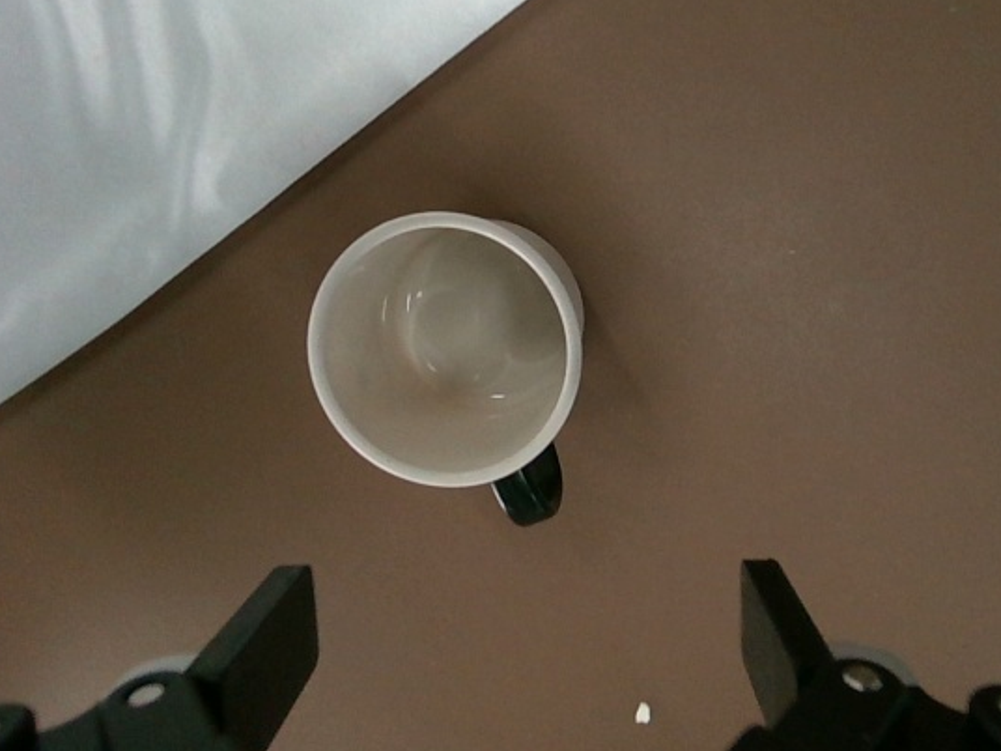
<question>Compared to 40mm, is the mug at <447, 320> wider? True or false?</question>
<answer>true</answer>
<question>What's the distance to the mug at <447, 320> from the camera position?</question>
<answer>331mm</answer>
